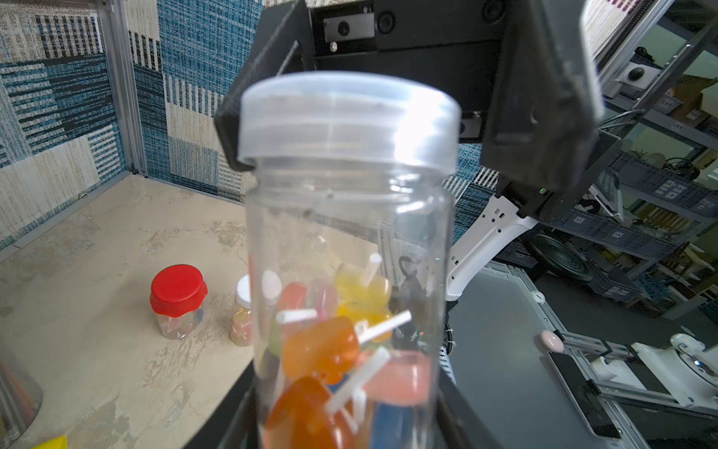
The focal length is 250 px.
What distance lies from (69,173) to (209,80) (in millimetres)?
343

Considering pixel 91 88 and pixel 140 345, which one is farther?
pixel 91 88

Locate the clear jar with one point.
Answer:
[345, 233]

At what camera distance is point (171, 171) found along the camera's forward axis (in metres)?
0.700

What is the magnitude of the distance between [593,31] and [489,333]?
64.6cm

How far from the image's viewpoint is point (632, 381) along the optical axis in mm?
659

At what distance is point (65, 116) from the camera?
1.615 ft

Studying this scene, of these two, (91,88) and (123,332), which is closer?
(123,332)

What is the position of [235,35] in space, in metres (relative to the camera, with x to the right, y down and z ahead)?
(-0.235, -0.358, 0.528)

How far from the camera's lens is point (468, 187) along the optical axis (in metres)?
0.705

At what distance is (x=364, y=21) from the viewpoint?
0.112 metres

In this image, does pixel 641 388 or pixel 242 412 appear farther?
pixel 641 388

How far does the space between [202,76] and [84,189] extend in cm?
35.9

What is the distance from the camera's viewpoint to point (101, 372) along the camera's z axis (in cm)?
34.7

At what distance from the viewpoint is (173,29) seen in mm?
527

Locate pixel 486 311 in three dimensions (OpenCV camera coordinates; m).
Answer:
(0.381, 0.242, 0.689)

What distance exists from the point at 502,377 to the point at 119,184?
3.217 ft

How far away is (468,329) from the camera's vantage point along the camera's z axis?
0.617m
